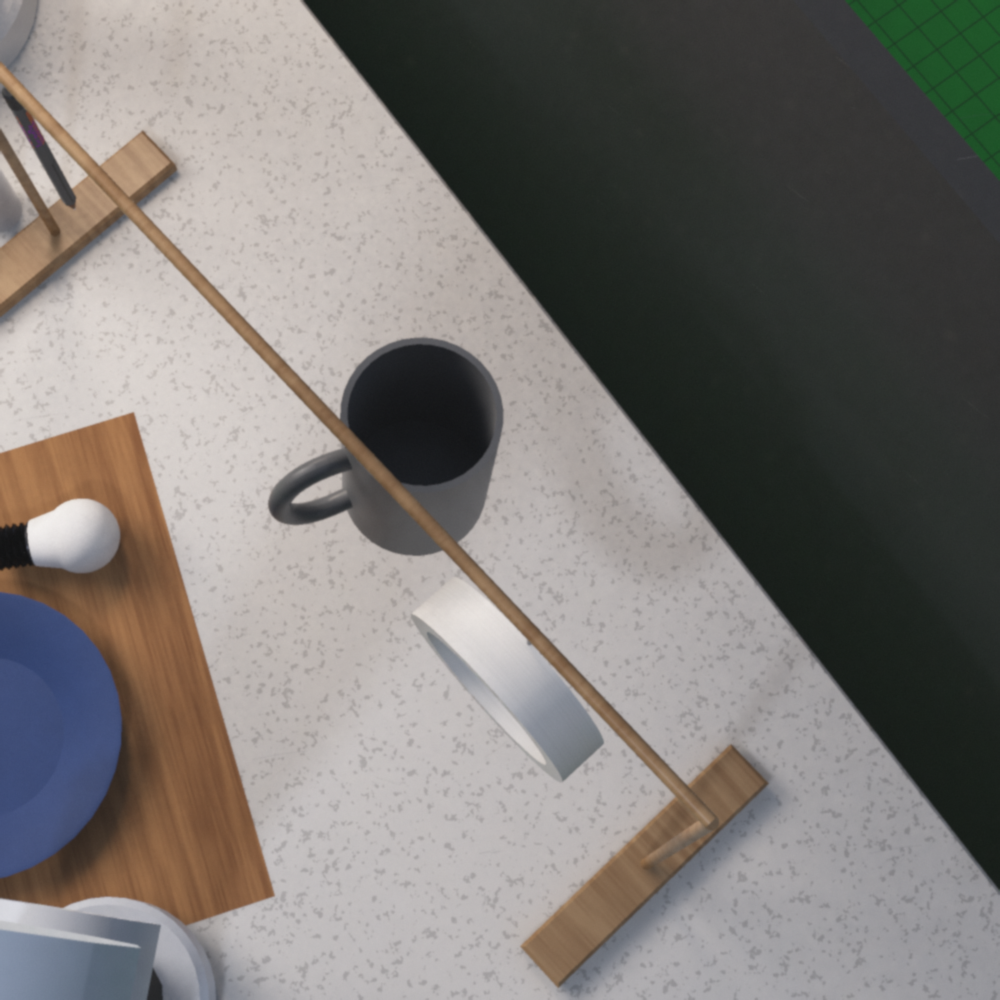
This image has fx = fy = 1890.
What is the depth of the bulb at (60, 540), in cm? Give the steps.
Actual size: about 3.4 cm
Edge pixels: (60, 505), (60, 567)
Size in pixels = 567 - 505 = 62 px
Distance from the camera = focal length * actual size / size in pixels = 1890 * 3.4 / 62 = 103.6 cm
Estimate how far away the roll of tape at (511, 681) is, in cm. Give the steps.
Actual size: about 9.4 cm
Edge pixels: (433, 595), (583, 761)
Size in pixels = sqrt((583 - 433)^2 + (761 - 595)^2) = 224 px
Distance from the camera = focal length * actual size / size in pixels = 1890 * 9.4 / 224 = 79.3 cm
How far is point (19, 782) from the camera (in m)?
1.045
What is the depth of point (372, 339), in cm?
111.2
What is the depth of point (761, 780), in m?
1.039
